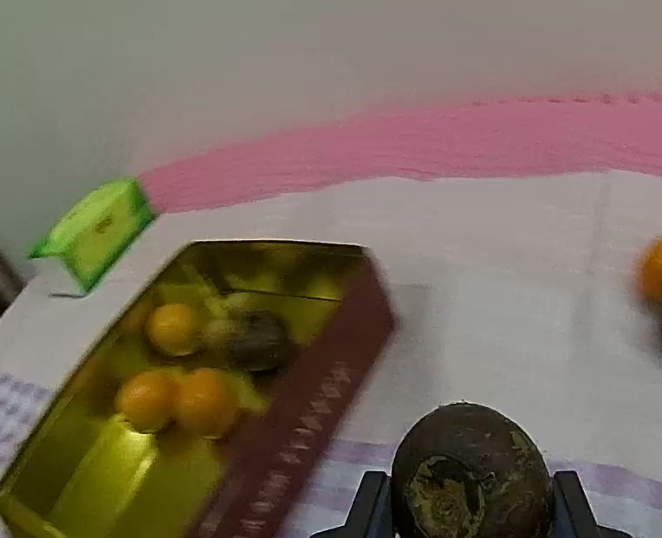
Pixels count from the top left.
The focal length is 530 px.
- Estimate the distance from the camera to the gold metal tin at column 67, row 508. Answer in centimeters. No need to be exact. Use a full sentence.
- The photo places the gold metal tin at column 67, row 508 at a depth of 30 cm.
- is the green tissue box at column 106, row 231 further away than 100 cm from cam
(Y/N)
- N
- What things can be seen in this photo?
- A gold-lined box with orange and dark round fruits in it, a green packet, a dark round object at the gripper, part of an orange item at the right, and a cloth-covered surface with a pink strip behind.
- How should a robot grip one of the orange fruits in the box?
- Gently, to avoid squashing it
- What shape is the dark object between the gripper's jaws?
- Round, like a ball
